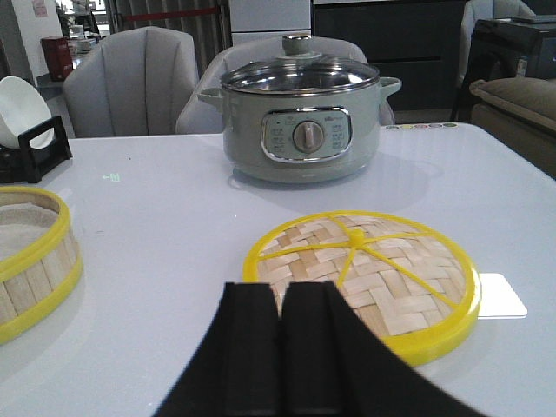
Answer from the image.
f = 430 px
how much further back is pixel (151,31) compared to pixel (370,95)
Roughly 872 mm.
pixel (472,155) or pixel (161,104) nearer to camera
Pixel (472,155).
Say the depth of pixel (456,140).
Roughly 775 mm.
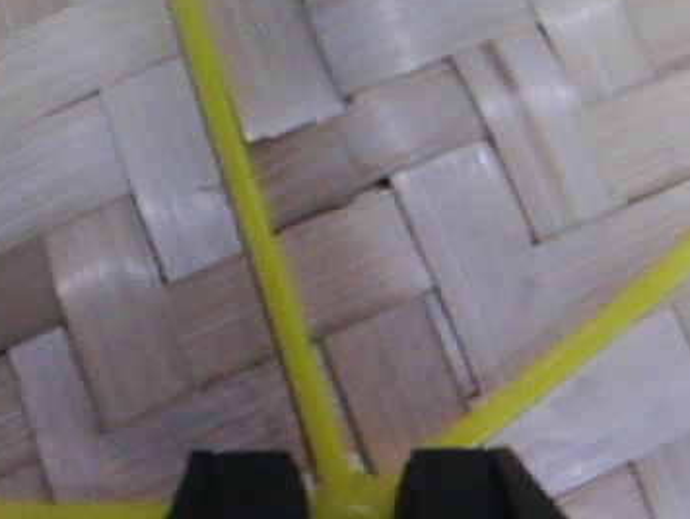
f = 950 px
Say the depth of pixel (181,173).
Roughly 137 mm.
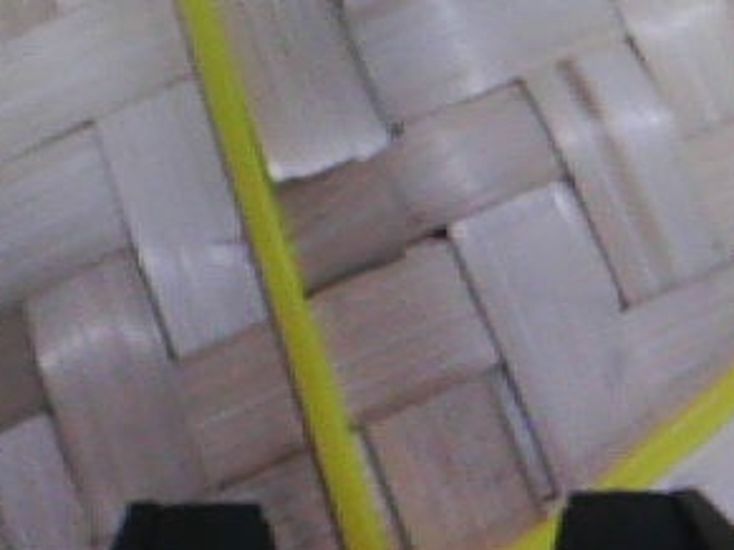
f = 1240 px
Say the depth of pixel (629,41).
Roughly 154 mm.
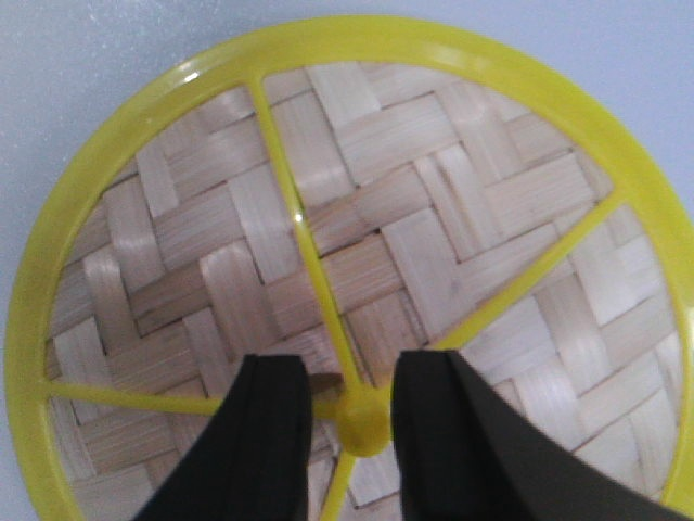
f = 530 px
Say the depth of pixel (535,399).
Roughly 147 mm.
